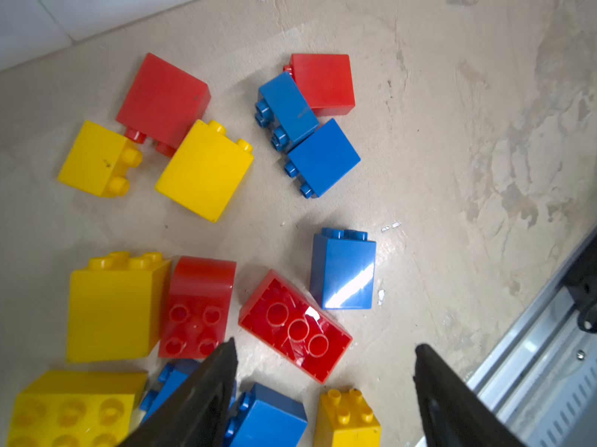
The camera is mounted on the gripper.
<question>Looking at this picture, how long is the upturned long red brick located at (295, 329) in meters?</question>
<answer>approximately 0.067 meters</answer>
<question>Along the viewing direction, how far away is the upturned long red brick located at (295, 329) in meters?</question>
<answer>approximately 0.151 meters</answer>
